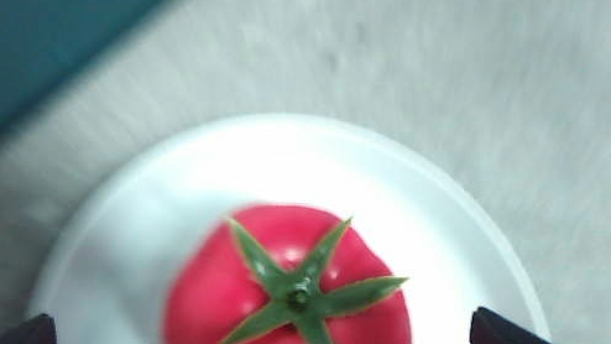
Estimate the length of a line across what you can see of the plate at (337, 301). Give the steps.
True size ~ 18.8 cm
Endpoints: (32, 301), (537, 301)
Size in the image = 537 - 32 = 505 px
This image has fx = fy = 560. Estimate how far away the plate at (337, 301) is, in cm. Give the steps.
Distance = focal length * true size / size in the image = 560 * 18.8 / 505 = 20.8 cm
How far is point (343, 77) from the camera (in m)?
0.270
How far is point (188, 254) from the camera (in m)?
0.222
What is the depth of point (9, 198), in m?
0.226
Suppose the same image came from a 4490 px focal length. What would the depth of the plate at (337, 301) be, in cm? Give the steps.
Distance = focal length * true size / size in the image = 4490 * 18.8 / 505 = 167.2 cm
